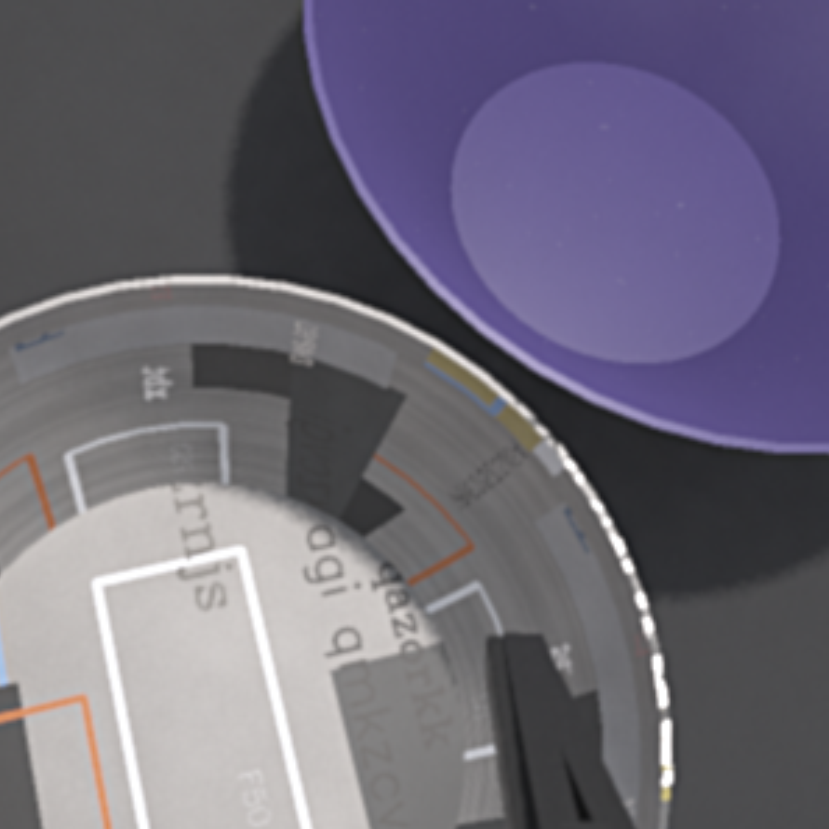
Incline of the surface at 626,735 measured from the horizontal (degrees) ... 85 deg
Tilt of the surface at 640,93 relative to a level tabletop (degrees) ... 0 deg
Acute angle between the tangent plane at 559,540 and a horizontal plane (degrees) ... 84 deg
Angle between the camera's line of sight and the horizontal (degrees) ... 67 deg
